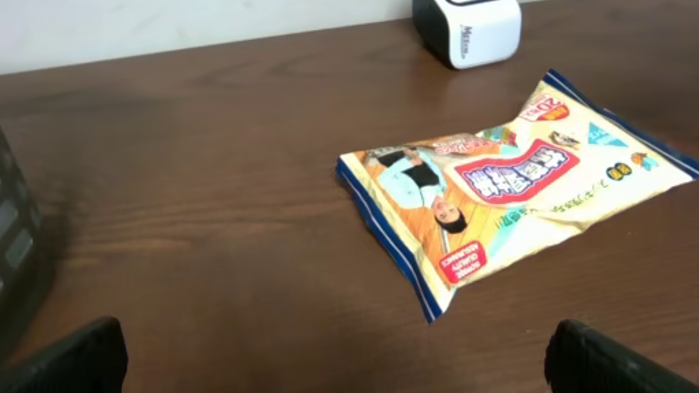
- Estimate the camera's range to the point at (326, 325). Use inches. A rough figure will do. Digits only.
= 10
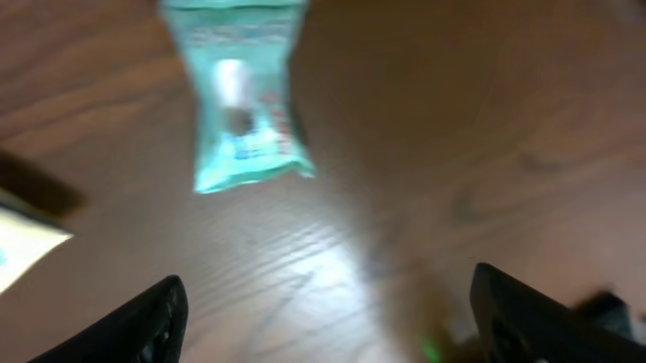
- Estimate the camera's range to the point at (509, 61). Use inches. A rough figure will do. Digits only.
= 10
